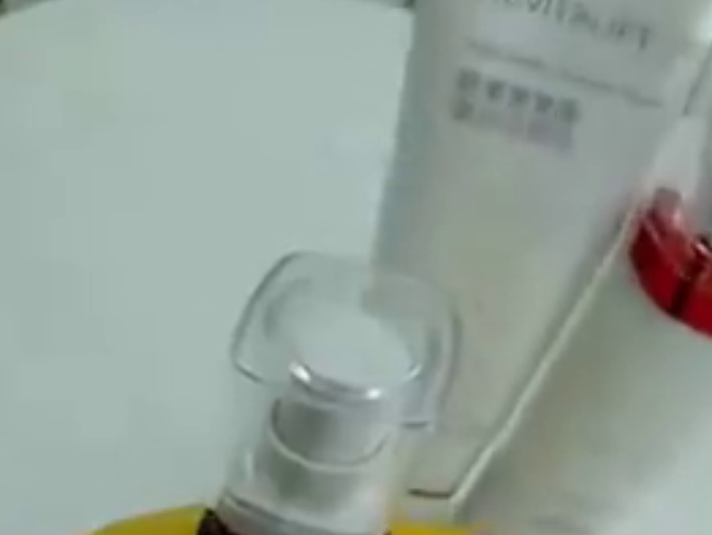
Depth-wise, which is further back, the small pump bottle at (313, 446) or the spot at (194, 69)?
The spot at (194, 69).
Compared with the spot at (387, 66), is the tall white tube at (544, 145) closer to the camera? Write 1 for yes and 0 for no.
1
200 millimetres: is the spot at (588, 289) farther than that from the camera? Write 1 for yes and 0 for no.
0
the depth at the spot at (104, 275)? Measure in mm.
242 millimetres.
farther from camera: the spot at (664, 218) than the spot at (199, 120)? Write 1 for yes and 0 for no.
0
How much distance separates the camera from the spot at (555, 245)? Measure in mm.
101 millimetres.
